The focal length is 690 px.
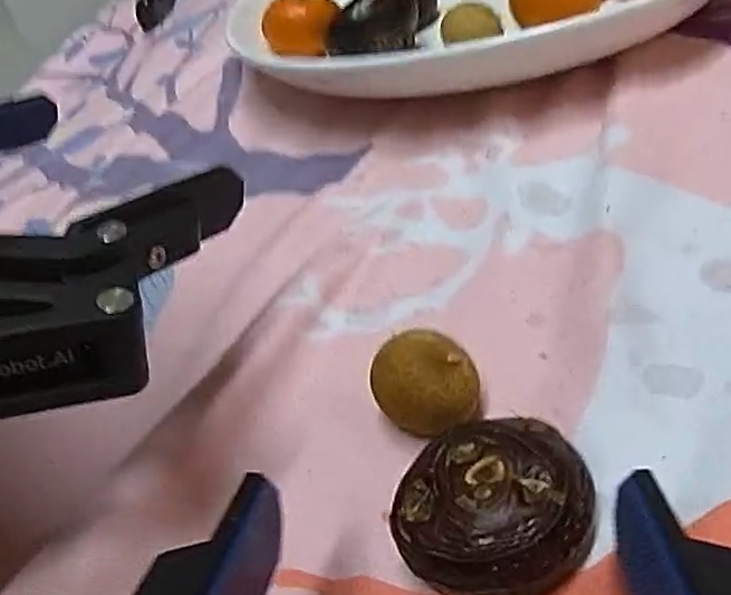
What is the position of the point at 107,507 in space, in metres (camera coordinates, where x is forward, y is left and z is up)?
(0.181, 0.075, -0.059)

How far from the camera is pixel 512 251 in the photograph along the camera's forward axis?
194 millimetres

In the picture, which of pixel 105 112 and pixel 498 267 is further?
pixel 105 112

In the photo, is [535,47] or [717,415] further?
[535,47]

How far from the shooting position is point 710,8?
0.822ft

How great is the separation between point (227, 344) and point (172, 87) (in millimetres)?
226

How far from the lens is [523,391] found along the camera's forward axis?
161 millimetres

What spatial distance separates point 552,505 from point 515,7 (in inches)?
7.65

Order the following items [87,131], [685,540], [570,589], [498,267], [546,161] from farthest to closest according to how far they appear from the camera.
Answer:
[87,131] > [546,161] > [498,267] > [570,589] > [685,540]

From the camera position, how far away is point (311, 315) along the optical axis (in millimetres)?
203

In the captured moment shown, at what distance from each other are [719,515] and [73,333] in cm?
12.8

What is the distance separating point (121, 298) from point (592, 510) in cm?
9.9

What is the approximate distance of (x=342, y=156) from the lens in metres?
0.26

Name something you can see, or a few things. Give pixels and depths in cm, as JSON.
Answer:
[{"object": "dark brown wrinkled fruit", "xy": [494, 530], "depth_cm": 11.9}, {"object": "white oval plate", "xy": [684, 1], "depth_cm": 21.1}, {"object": "small yellow-brown round fruit", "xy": [424, 380], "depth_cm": 15.1}]

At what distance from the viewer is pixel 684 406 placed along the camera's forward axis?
0.14m

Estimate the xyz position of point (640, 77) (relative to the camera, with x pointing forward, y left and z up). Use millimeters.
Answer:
(228, -99, 82)

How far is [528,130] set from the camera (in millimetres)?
229

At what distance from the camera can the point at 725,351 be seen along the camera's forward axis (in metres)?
0.15
